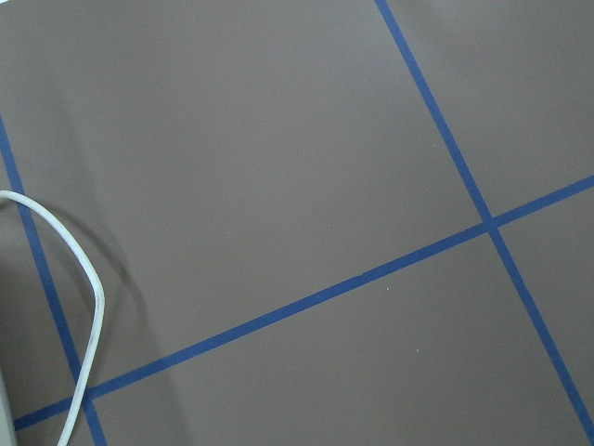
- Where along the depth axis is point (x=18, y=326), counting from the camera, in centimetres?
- 38.8 centimeters
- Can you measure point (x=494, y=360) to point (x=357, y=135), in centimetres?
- 24.4 centimeters
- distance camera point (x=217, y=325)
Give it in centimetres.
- 39.2 centimeters
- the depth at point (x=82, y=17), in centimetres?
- 43.7 centimeters
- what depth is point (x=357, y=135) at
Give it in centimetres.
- 42.1 centimeters
